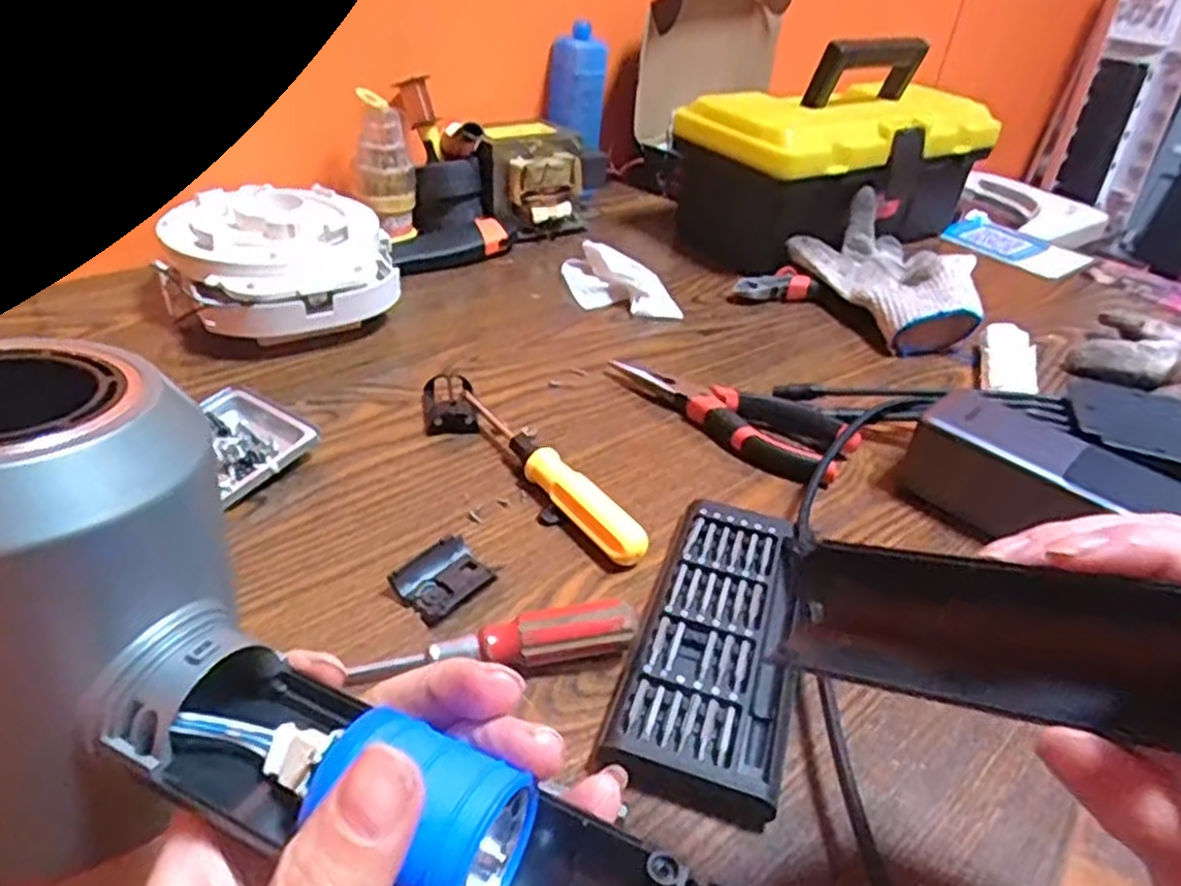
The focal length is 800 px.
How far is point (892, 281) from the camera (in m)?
0.618
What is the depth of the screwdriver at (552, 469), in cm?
42.3
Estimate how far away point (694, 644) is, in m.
0.335
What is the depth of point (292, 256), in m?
0.499
